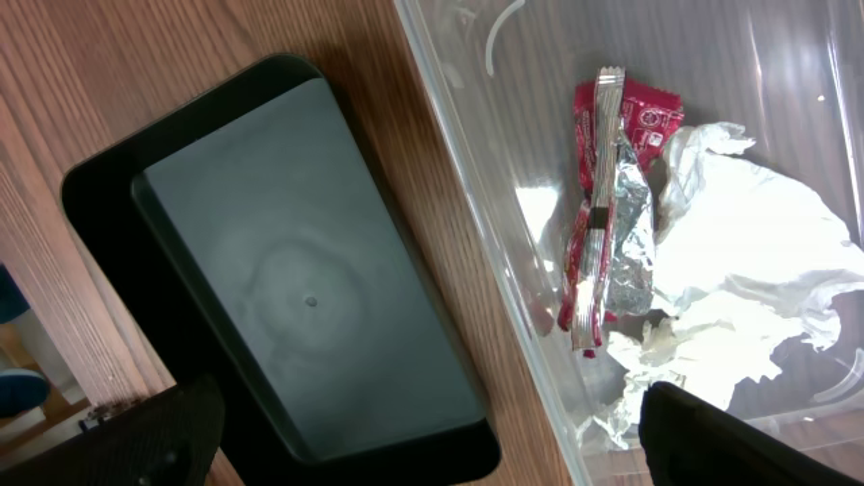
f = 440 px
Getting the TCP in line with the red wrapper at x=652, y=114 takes 9.8 centimeters right and 3.9 centimeters up.
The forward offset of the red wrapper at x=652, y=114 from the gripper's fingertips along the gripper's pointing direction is 13.0 centimeters.
